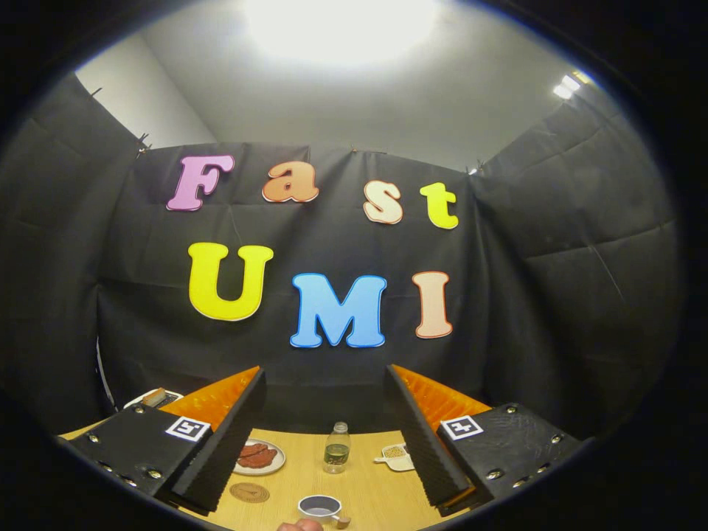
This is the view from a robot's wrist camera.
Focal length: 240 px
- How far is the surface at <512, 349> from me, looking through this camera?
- 0.755 m
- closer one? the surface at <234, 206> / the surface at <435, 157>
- the surface at <234, 206>
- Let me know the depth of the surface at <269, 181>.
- 0.899 m
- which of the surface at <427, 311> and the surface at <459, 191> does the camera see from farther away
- the surface at <459, 191>
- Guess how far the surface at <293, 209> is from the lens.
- 0.884 m
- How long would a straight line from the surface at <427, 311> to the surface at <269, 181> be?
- 0.863 m
